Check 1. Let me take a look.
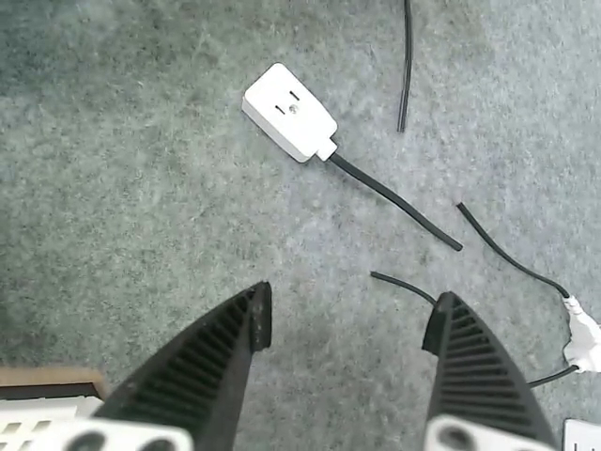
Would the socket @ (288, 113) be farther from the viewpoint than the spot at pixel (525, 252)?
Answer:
No
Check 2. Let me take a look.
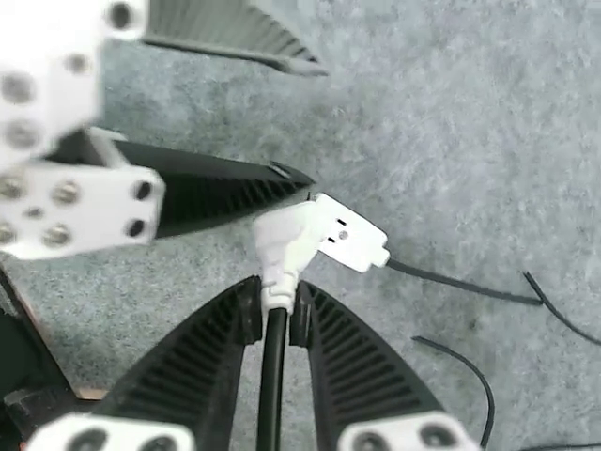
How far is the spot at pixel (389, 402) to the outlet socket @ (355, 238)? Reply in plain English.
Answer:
My estimate is 17.1 cm.
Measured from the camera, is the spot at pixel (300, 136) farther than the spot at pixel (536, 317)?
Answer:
No
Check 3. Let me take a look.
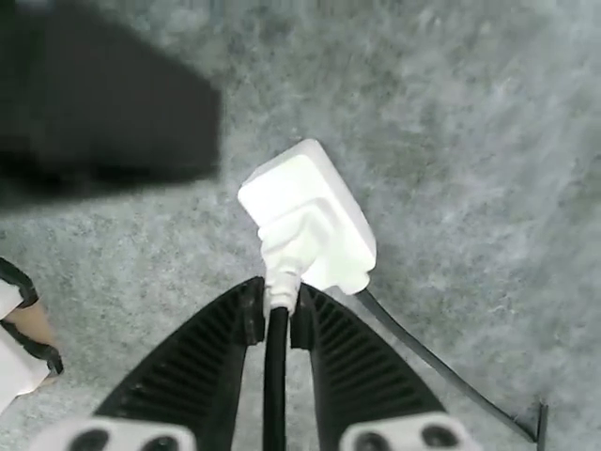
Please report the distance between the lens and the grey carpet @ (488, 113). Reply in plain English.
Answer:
About 13.3 cm from the camera.
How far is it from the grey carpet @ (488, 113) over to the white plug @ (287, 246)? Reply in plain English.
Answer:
Around 7.6 cm.
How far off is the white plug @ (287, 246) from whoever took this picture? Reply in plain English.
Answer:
I'd estimate 12.2 cm.
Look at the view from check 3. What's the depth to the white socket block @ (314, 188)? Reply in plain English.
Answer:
About 13.7 cm from the camera.
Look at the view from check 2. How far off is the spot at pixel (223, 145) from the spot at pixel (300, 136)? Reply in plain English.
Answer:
Straight line: 4.6 cm.
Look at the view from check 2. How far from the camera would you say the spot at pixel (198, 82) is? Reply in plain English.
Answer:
I'd say 24.2 cm.
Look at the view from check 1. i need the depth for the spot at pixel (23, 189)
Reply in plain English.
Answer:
It's 19.7 cm away.
